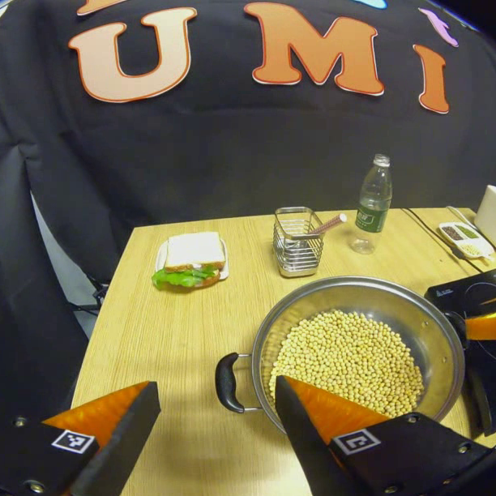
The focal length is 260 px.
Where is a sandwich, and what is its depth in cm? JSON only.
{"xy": [196, 258], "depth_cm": 43.1}
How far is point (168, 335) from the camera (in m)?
0.354
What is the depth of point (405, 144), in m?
0.499
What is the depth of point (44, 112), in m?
0.448
